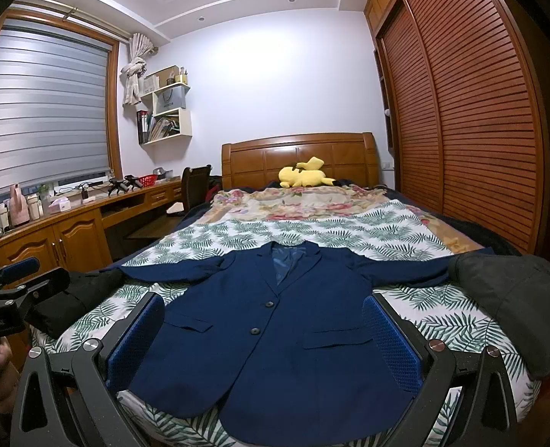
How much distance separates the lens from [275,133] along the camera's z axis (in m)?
2.166

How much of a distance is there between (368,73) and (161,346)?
2.561m

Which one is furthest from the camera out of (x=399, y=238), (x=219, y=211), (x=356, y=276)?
(x=219, y=211)

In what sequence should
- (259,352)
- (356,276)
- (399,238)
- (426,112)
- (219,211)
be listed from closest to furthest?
1. (259,352)
2. (356,276)
3. (399,238)
4. (426,112)
5. (219,211)

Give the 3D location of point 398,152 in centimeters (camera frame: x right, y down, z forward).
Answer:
(100.5, -57.2, 168.6)

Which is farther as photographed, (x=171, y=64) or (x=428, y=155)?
(x=171, y=64)

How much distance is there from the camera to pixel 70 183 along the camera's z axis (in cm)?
128.7

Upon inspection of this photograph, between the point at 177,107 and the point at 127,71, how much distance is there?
661mm

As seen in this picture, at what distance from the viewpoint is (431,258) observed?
0.522 metres

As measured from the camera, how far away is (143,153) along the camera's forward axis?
86.32 inches

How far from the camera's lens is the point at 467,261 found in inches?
15.30

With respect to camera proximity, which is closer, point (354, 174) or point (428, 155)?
point (428, 155)

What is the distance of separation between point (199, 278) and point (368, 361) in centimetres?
44.2

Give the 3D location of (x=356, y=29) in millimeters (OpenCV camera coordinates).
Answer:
(887, -2032, 1766)

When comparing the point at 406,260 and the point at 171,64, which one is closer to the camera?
the point at 406,260

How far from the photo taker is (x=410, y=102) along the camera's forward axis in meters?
1.258

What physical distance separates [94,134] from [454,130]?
8.218ft

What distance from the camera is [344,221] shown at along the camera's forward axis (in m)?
0.954

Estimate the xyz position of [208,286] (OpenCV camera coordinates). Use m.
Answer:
(-0.156, 0.148, 0.530)

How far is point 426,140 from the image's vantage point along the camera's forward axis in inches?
45.53

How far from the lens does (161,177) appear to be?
7.560 ft

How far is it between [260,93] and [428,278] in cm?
221.1

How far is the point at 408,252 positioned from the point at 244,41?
2518 mm
